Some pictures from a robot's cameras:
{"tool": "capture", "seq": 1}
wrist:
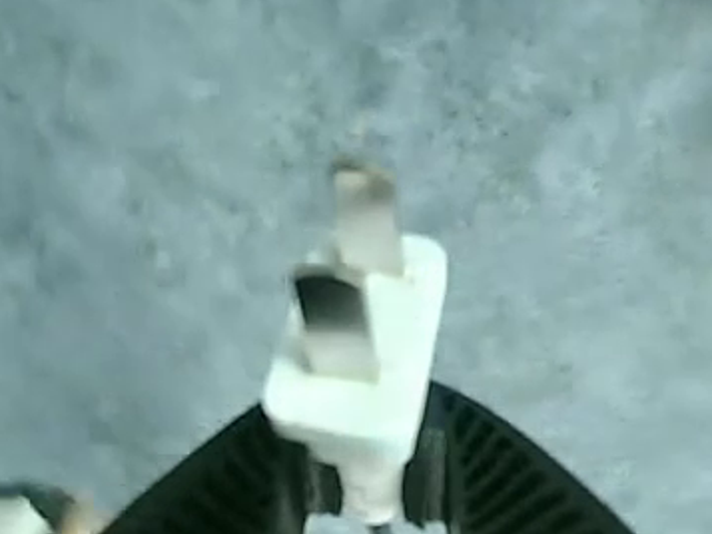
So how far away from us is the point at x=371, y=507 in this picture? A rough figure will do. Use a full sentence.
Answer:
The point at x=371, y=507 lies at roughly 12 cm from the camera.
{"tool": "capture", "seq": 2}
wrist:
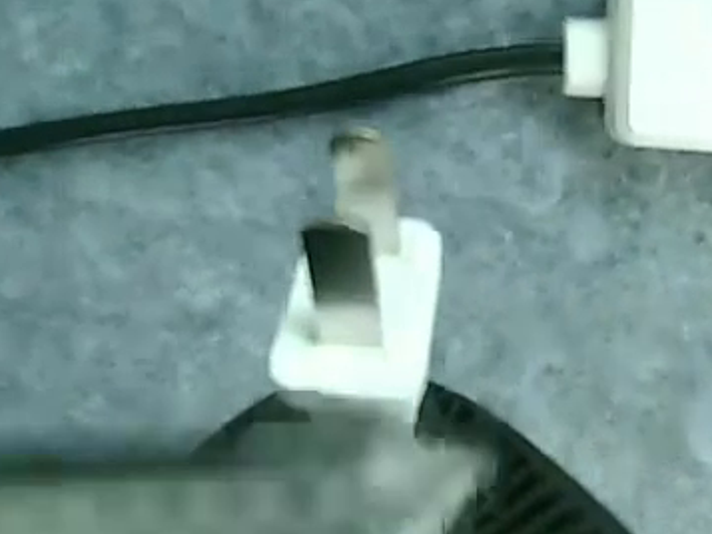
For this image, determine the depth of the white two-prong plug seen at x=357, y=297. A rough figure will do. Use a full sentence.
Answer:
From the lens, the white two-prong plug seen at x=357, y=297 is about 9 cm away.
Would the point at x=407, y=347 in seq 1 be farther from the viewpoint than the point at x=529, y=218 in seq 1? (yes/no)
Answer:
no
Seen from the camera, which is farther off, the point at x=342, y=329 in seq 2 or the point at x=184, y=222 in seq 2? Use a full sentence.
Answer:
Of the point at x=342, y=329 in seq 2 and the point at x=184, y=222 in seq 2, the more remote from the camera is the point at x=184, y=222 in seq 2.
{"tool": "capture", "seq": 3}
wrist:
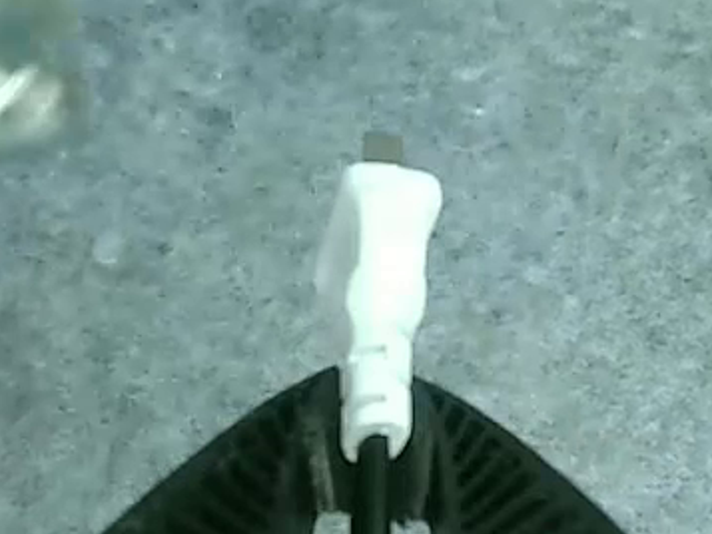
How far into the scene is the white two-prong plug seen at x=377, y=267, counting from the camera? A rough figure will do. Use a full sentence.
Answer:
From where the picture was taken, the white two-prong plug seen at x=377, y=267 is about 12 cm away.
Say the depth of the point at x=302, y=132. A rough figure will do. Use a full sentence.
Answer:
The camera sees the point at x=302, y=132 at a depth of 18 cm.
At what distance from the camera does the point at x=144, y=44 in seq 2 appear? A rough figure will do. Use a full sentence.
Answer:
The point at x=144, y=44 in seq 2 sits 15 cm from the camera.
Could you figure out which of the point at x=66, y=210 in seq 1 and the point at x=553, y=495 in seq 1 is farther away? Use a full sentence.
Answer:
Of the two, the point at x=66, y=210 in seq 1 and the point at x=553, y=495 in seq 1, the farther is the point at x=66, y=210 in seq 1.
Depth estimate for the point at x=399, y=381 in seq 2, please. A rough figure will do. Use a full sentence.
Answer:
The point at x=399, y=381 in seq 2 appears at a camera distance of 9 cm.
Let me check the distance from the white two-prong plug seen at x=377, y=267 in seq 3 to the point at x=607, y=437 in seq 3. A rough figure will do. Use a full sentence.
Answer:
Measured in 3D, the distance from the white two-prong plug seen at x=377, y=267 in seq 3 to the point at x=607, y=437 in seq 3 is 11 cm.
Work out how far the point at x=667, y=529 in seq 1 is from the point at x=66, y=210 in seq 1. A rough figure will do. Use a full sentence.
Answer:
The estimated distance from the point at x=66, y=210 in seq 1 to the point at x=667, y=529 in seq 1 is 15 cm.
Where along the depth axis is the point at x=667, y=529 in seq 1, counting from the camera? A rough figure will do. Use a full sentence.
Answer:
The point at x=667, y=529 in seq 1 is at a depth of 21 cm.
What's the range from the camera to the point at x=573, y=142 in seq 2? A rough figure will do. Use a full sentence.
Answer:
The z-distance from the camera to the point at x=573, y=142 in seq 2 is 15 cm.
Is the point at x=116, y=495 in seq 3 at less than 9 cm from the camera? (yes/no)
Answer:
no
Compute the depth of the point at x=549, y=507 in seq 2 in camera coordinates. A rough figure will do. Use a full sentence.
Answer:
The point at x=549, y=507 in seq 2 is at a depth of 10 cm.
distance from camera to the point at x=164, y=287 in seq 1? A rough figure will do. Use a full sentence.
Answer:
The scene depth at the point at x=164, y=287 in seq 1 is 19 cm.
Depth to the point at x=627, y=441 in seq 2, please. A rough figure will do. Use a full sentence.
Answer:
The camera sees the point at x=627, y=441 in seq 2 at a depth of 16 cm.
